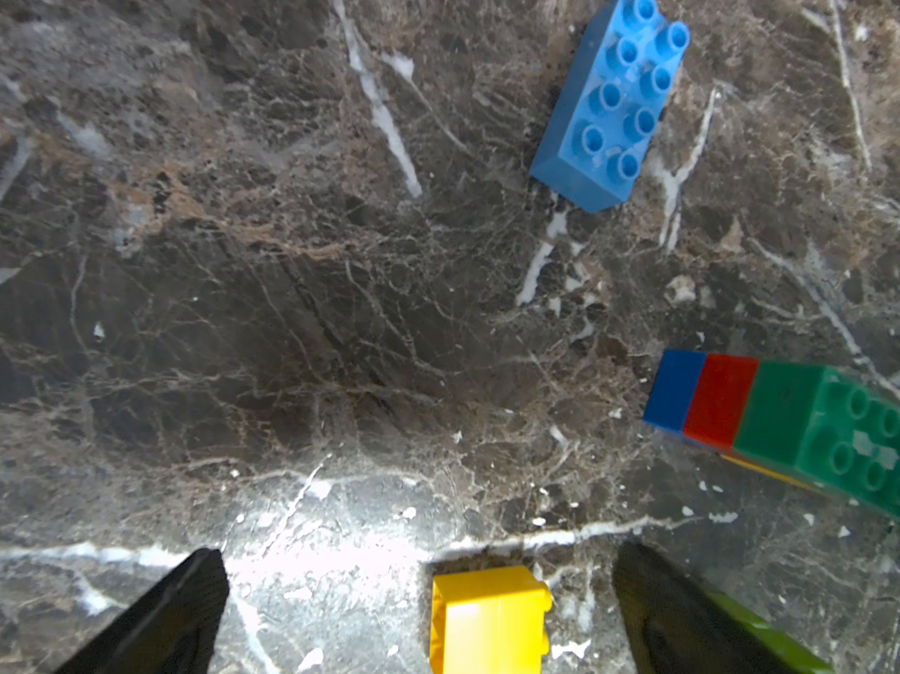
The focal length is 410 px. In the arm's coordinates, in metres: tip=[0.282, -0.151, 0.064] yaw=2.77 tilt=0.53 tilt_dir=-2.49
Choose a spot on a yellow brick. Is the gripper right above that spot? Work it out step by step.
Yellow brick: at (486, 629)
Spot straight below the gripper: (373, 482)
Offset right in the image ≈ 0.037 m
Offset up in the image ≈ -0.048 m
Image right, in the arm's axes = (cos(yaw), sin(yaw)) = (cos(2.77), sin(2.77)) = (-0.932, 0.363)
Image up, in the arm's axes = (-sin(yaw), cos(yaw)) = (-0.363, -0.932)
Move = offset right × image right + offset up × image up = 0.037 × (-0.932, 0.363) + (-0.048) × (-0.363, -0.932) = (-0.017, 0.058) m
New position = tip + move = (0.282, -0.151) + (-0.017, 0.058) = (0.265, -0.093) m
Length of the move = √((-0.017)² + 0.058²) = 0.060 m
Lined up (within 0.02 m)? 0.060 ≥ 0.02, so no
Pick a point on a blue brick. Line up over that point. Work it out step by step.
Blue brick: at (611, 103)
Spot straight below the gripper: (373, 482)
Offset right in the image ≈ 0.080 m
Offset up in the image ≈ 0.123 m
Image right, in the arm's axes = (cos(yaw), sin(yaw)) = (cos(2.77), sin(2.77)) = (-0.932, 0.363)
Image up, in the arm's axes = (-sin(yaw), cos(yaw)) = (-0.363, -0.932)
Move = offset right × image right + offset up × image up = 0.080 × (-0.932, 0.363) + 0.123 × (-0.363, -0.932) = (-0.119, -0.086) m
New position = tip + move = (0.282, -0.151) + (-0.119, -0.086) = (0.163, -0.237) m
Length of the move = √((-0.119)² + (-0.086)²) = 0.147 m
Already lined up (within 0.02 m)? 0.147 ≥ 0.02, so no
